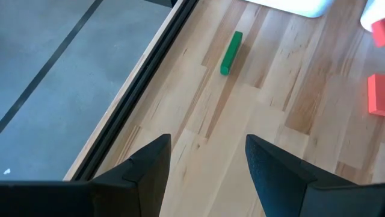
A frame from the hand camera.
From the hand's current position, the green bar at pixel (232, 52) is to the right.
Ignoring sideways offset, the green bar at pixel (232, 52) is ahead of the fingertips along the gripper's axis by 246 millimetres.
